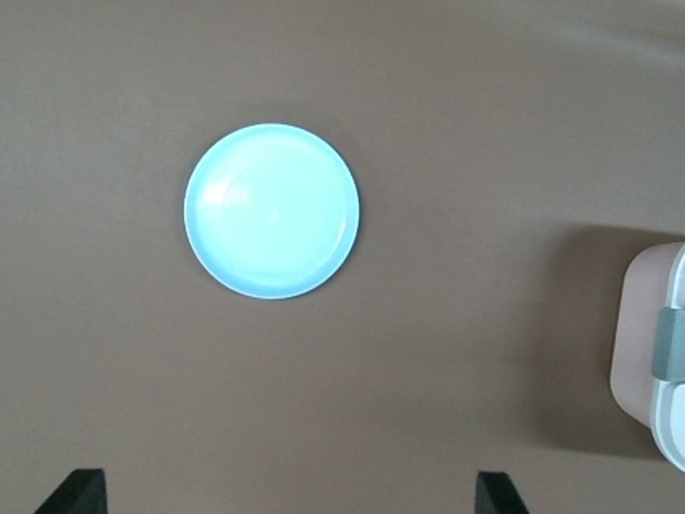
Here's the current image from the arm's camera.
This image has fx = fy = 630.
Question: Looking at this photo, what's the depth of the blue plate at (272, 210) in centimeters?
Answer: Around 67.5 centimeters

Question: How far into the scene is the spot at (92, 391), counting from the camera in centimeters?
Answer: Around 67.5 centimeters

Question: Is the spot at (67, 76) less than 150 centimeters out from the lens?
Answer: Yes

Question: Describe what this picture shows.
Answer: A round light blue plate lies on a plain brownish-grey surface, with part of a pale container with a grey-blue clip at the right edge and two dark gripper tips at the bottom.

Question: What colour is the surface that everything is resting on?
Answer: The surface is a brownish grey.

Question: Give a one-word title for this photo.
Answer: Tabletop

